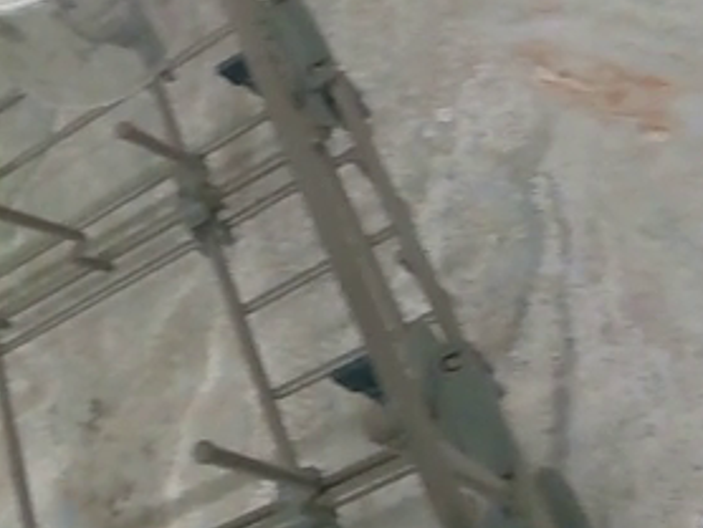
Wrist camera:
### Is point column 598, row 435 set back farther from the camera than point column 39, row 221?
no

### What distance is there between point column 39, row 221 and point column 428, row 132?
152 mm

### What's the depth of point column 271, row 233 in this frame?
346 mm

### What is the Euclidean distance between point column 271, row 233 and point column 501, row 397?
97 mm

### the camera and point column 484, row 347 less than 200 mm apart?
no

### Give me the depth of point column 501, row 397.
301 mm

